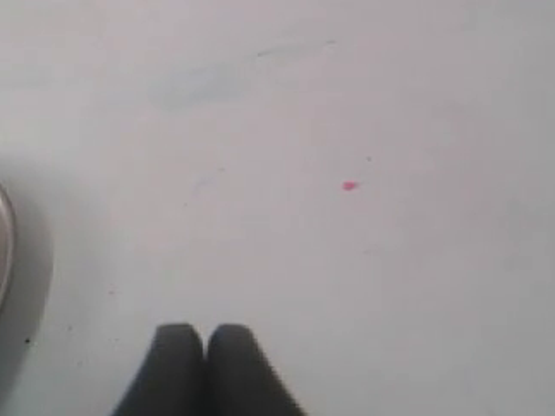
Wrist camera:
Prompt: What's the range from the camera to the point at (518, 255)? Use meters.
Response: 0.350m from the camera.

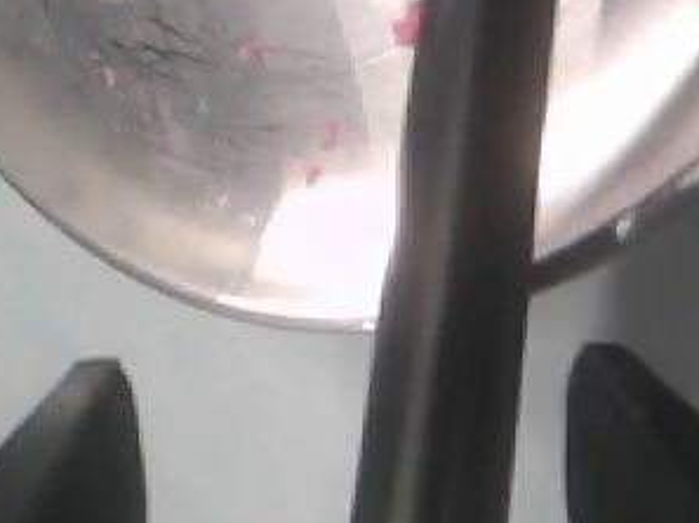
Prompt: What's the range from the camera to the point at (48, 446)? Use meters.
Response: 0.096m from the camera.

